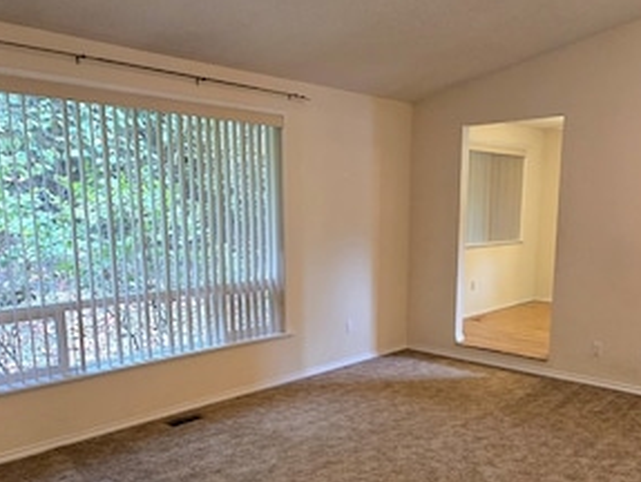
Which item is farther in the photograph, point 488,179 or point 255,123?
point 488,179

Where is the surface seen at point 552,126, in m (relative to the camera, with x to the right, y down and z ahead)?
(2.80, -1.34, 7.35)

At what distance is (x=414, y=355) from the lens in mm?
5298

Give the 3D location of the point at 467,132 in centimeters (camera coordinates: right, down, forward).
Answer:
(126, -89, 519)

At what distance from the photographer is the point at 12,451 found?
308cm

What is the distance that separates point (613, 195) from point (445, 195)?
1.41 metres

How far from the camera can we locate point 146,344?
12.0 feet

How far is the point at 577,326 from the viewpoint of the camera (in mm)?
4420

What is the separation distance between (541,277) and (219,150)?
527 cm

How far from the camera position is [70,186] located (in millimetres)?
3249

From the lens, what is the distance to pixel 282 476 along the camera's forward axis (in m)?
2.86

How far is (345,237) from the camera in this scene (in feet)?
16.1

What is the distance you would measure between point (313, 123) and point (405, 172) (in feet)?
3.95

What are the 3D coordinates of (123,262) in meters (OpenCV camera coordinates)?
(-1.14, 0.14, 3.48)

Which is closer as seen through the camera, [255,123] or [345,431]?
[345,431]

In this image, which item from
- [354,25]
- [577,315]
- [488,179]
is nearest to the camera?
[354,25]

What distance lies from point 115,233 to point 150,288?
42 centimetres

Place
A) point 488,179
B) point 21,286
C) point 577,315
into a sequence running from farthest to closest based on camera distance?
point 488,179 > point 577,315 > point 21,286

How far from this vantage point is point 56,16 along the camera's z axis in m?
3.07

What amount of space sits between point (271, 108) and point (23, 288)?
2.06 meters

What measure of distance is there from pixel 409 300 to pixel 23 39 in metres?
3.76

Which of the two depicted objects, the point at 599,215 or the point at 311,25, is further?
the point at 599,215

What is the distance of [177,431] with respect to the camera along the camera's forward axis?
11.4 feet
